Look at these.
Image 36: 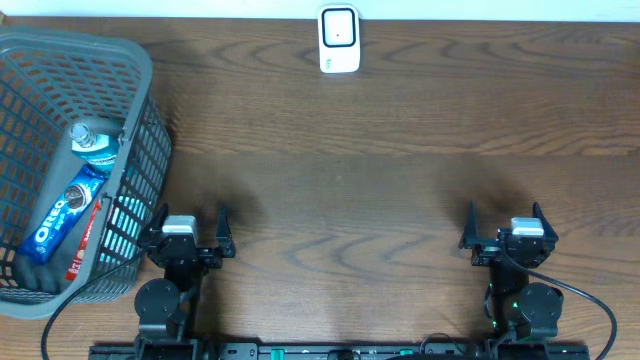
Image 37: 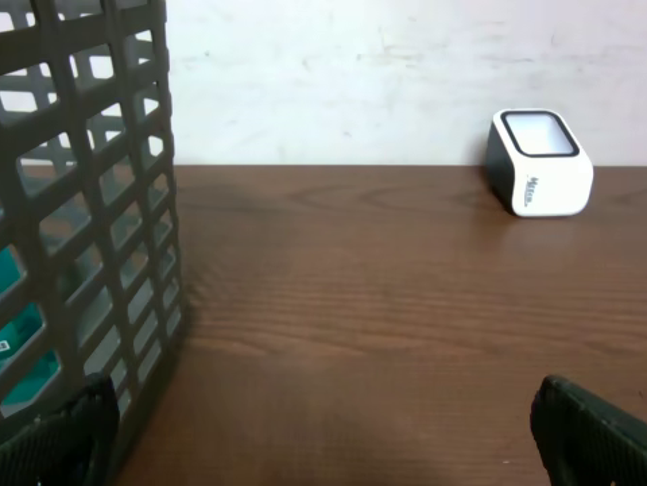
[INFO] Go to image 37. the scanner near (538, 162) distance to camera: 466 mm
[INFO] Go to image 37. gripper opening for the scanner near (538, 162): 120 mm
